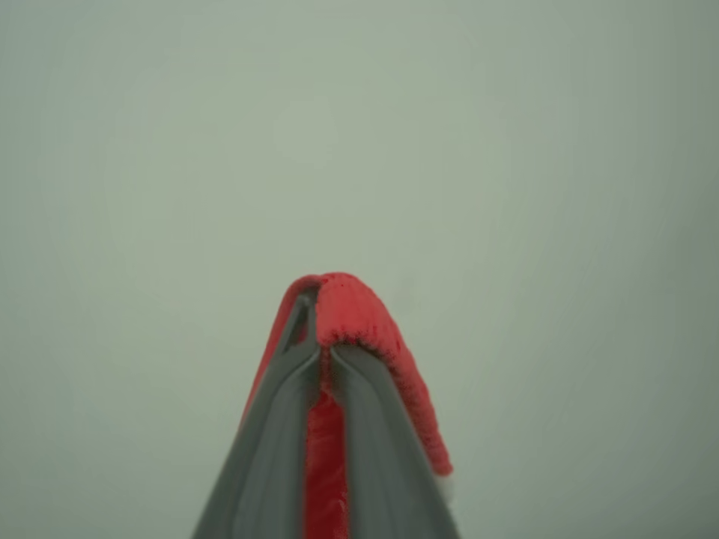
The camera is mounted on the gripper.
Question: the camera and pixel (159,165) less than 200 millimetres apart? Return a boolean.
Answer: False

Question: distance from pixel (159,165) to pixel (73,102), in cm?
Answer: 11.1 centimetres

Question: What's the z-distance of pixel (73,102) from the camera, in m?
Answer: 0.350 metres

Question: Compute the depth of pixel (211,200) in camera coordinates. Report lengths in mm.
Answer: 390 millimetres

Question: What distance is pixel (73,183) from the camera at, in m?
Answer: 0.363 metres

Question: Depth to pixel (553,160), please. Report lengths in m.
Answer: 0.440 metres

